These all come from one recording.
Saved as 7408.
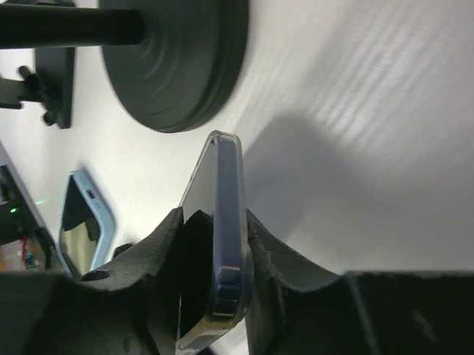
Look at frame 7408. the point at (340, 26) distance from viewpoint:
12 cm
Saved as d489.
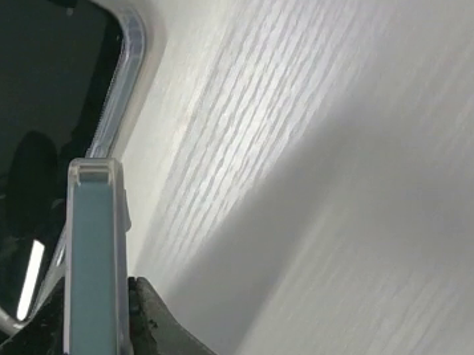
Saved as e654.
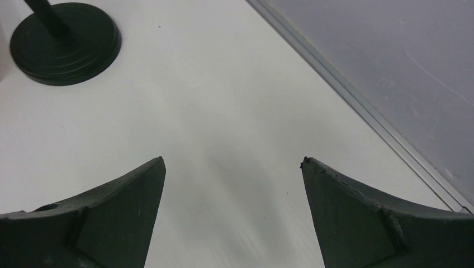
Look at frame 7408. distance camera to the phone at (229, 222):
10 cm
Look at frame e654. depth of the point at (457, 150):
25 cm
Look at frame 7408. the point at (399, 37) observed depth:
11 cm
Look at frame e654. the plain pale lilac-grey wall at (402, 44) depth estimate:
24 cm
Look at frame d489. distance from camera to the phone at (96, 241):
10 cm
